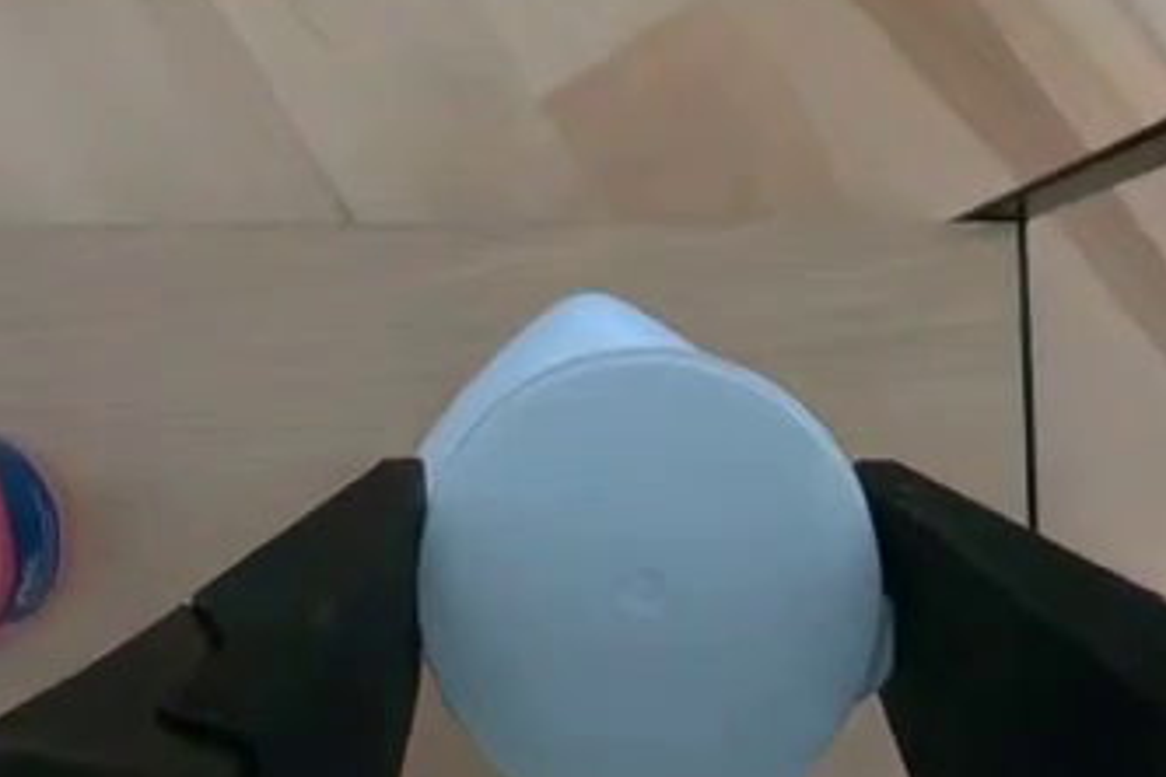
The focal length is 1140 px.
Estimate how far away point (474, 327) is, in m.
0.195
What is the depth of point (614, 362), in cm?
10.1
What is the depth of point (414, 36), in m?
0.247
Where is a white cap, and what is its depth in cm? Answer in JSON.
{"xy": [649, 551], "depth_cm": 9.8}
